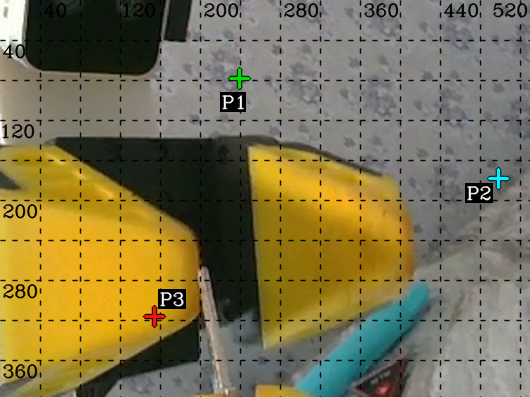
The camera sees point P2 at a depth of 77.6 centimetres.
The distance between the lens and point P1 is 70.3 centimetres.
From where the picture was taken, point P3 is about 10.9 centimetres away.
